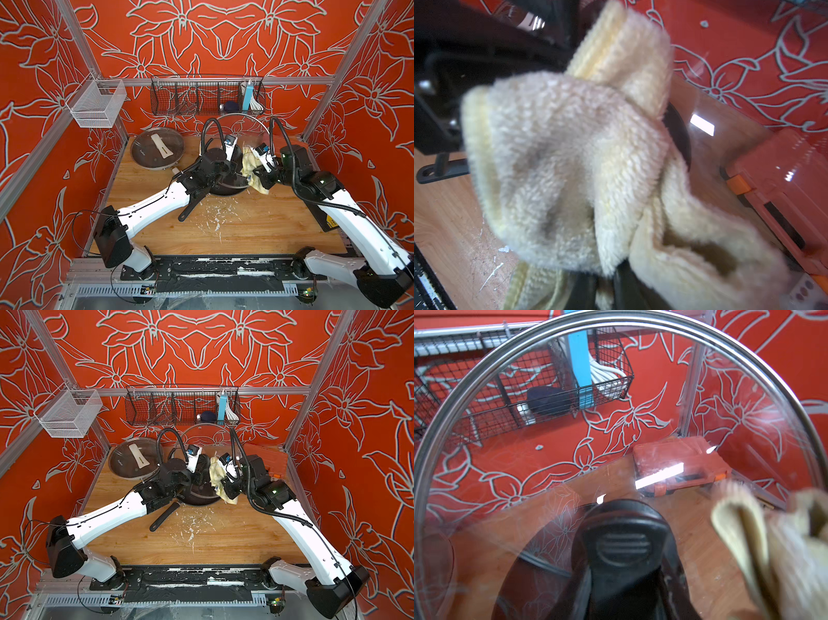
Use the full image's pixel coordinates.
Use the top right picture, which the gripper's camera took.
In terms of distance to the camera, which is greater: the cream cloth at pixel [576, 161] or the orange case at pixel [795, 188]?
orange case
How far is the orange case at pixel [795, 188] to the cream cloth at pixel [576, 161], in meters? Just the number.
0.480
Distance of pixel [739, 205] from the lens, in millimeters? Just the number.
416
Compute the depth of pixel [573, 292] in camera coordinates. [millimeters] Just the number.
60
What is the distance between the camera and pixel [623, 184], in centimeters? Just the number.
6.3
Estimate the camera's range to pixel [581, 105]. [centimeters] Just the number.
5.2
